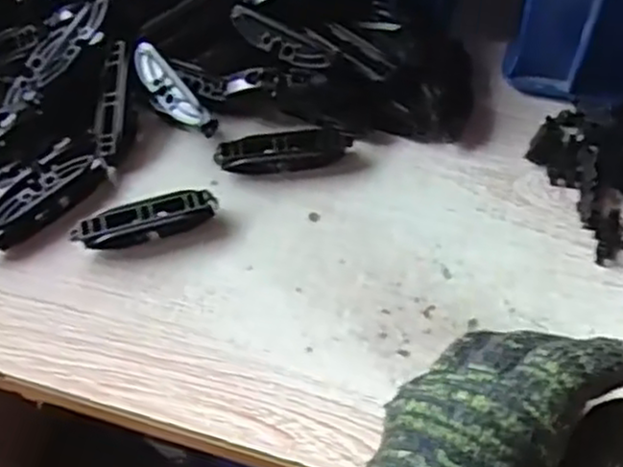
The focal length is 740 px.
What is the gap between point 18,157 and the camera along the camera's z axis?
17.25 inches

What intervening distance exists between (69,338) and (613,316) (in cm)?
29.2

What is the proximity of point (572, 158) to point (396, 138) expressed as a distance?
4.14 inches

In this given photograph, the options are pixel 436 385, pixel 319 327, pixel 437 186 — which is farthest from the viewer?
pixel 437 186

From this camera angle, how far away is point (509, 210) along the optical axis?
427 mm

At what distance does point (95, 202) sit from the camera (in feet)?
1.460

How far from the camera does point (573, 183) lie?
0.432 meters

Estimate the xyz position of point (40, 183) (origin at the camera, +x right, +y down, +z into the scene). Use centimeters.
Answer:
(-16.1, -3.0, 43.5)

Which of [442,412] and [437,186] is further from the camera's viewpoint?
[437,186]

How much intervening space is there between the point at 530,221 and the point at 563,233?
1.9cm

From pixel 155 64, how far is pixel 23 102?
0.273 feet

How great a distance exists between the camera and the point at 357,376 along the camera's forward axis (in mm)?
379

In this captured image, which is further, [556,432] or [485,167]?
[485,167]

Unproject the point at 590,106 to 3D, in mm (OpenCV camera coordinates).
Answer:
(172, -78, 452)

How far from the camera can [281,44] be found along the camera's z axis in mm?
452

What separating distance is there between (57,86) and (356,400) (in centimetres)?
26.2

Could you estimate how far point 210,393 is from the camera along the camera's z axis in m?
0.375

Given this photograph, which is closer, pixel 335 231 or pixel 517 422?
pixel 517 422

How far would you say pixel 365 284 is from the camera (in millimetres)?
406

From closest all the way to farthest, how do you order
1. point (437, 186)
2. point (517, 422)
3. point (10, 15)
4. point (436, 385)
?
point (517, 422), point (436, 385), point (437, 186), point (10, 15)

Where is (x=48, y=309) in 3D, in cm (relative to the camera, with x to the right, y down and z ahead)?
(-14.7, 4.2, 41.2)

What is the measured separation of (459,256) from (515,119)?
0.110 meters

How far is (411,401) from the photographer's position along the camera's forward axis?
31.3 cm
